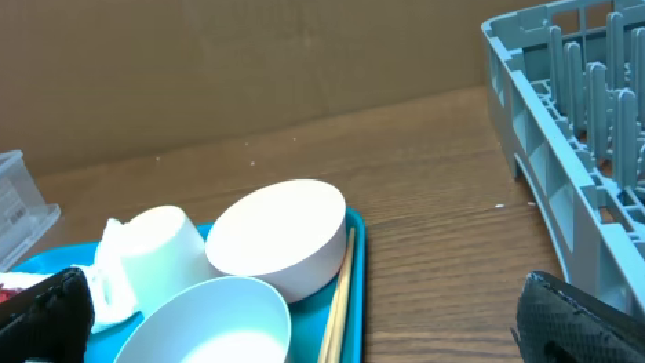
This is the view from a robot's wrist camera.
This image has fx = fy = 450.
How far off is the white cup seen at x=164, y=262 from the hand's fingertips?
A) 264 mm
B) 473 mm
Answer: A)
How far must the arm move sideways so the gripper is aligned with the white bowl seen at x=274, y=240?
A) 24 mm right
B) 24 mm left
Answer: B)
